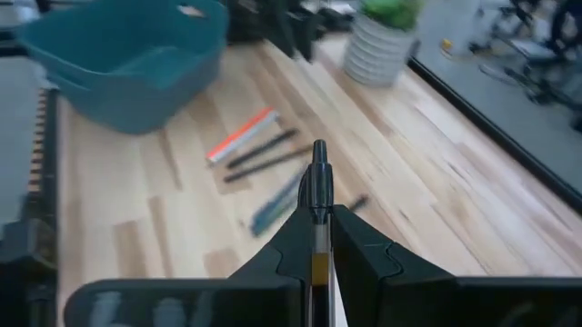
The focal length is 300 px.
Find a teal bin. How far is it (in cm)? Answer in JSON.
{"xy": [127, 54], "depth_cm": 55.2}
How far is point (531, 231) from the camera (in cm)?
45.2
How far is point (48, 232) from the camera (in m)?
0.310
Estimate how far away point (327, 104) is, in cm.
58.2
